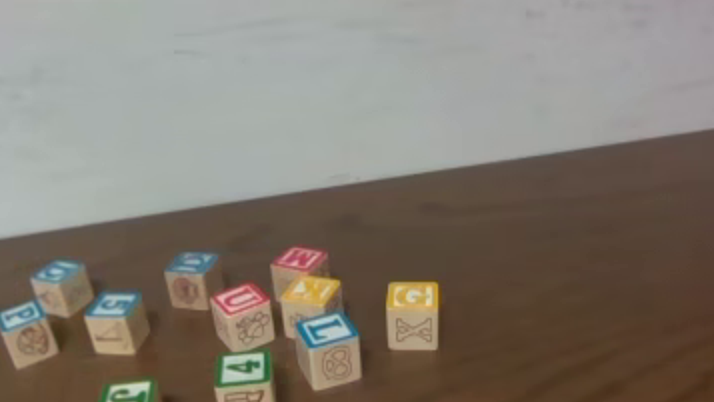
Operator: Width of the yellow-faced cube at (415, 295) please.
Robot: 3.0 centimeters
